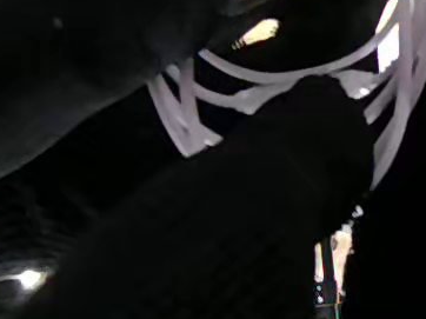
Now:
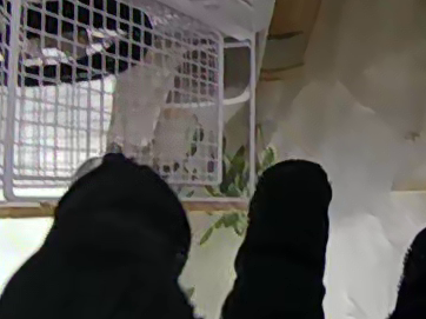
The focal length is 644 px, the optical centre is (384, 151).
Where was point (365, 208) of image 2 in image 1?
out of view
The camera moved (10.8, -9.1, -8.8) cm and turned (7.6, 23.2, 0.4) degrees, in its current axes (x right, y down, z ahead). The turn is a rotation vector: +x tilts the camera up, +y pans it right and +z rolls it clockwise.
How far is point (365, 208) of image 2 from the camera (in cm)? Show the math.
Same point in image 1: out of view, so can't triangulate
Depth by eye ~ 73.0 cm
